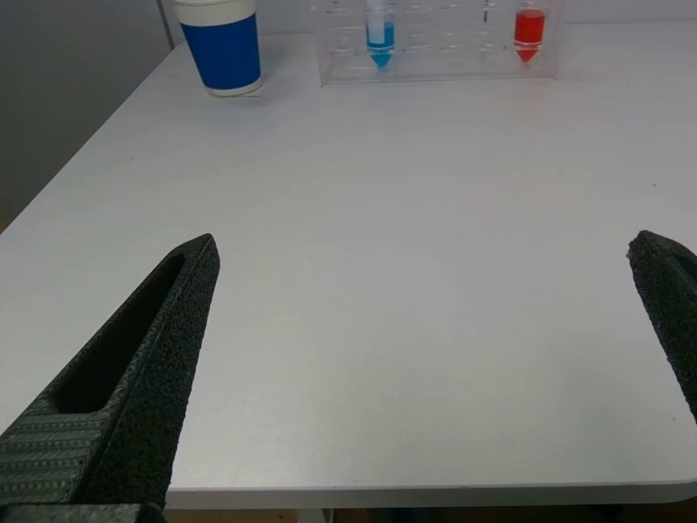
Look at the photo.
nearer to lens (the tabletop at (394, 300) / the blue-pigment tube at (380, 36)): the tabletop
